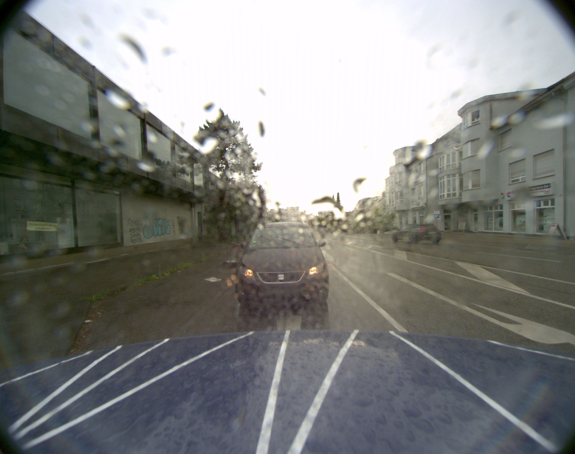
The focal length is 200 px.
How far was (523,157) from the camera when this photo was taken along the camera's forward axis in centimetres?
1533

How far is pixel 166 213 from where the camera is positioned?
1365cm

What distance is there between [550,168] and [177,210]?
26.0m

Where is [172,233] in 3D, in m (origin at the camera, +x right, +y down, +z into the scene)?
(-8.21, 0.32, 14.30)

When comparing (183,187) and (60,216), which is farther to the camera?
(183,187)

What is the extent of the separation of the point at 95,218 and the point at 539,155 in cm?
2828

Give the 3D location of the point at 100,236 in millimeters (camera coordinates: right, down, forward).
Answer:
(-9901, 363, 10632)

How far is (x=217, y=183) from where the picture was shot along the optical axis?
22.8 metres

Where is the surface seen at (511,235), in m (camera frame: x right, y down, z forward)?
(18.30, 0.54, 16.62)

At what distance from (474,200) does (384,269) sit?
1782 centimetres

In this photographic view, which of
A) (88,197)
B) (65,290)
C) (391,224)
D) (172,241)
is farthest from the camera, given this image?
(391,224)

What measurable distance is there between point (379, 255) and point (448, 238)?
607 cm

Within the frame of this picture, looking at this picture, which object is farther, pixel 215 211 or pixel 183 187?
pixel 215 211

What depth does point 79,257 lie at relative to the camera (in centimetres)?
794

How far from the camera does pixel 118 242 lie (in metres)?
9.95

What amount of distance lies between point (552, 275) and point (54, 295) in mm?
13129

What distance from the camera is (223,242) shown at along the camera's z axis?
19.1m

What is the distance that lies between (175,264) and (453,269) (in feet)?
35.1

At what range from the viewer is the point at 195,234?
17.3m

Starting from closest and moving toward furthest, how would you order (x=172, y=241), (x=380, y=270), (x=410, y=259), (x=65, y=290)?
(x=65, y=290)
(x=380, y=270)
(x=410, y=259)
(x=172, y=241)

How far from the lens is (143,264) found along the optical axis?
8562 millimetres

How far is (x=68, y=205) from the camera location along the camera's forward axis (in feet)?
25.2

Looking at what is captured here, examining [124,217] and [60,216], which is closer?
[60,216]
